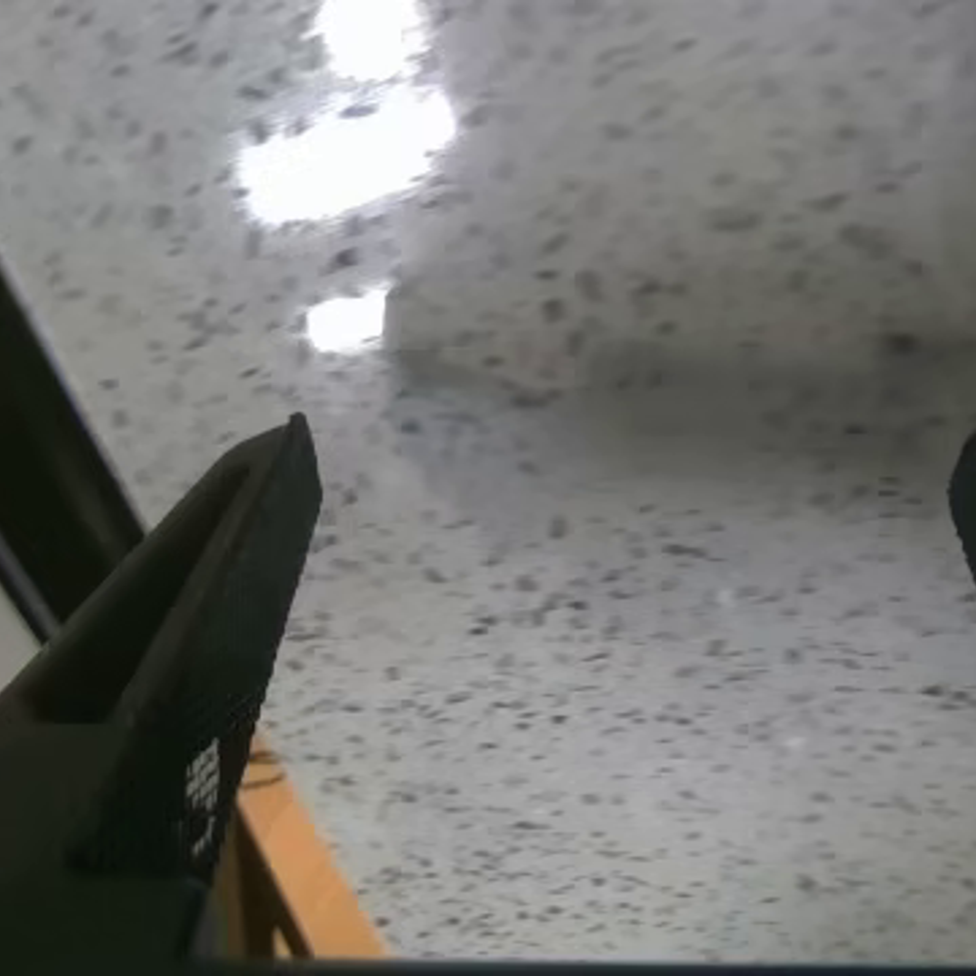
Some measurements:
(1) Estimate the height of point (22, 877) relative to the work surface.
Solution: Point (22, 877) is 97 mm above the work surface.
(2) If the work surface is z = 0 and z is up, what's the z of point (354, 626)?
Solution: Relative to the work surface, the height of point (354, 626) is 0 mm.
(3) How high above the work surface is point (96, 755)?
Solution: Measured up from the work surface, point (96, 755) is at 85 mm.
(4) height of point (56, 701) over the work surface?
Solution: Measured up from the work surface, point (56, 701) is at 79 mm.
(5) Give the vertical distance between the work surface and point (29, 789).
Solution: Relative to the work surface, the height of point (29, 789) is 89 mm.
